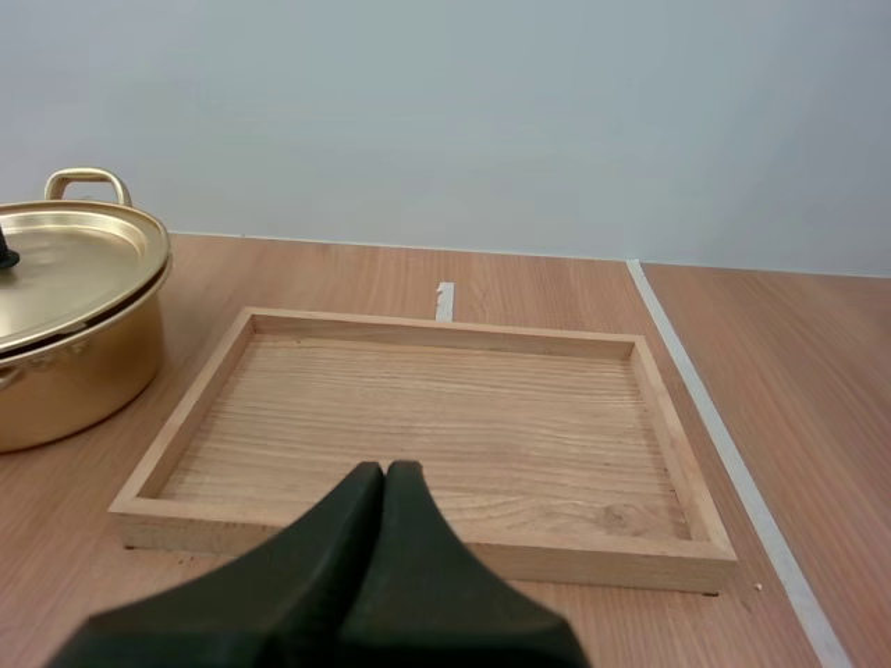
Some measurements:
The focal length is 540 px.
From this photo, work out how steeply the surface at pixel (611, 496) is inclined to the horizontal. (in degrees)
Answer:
0
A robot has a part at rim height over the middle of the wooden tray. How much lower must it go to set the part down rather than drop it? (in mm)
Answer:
16
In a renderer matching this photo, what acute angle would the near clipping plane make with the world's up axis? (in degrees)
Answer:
35
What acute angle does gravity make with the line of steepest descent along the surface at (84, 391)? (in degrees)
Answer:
13
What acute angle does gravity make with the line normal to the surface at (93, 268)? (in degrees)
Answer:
10
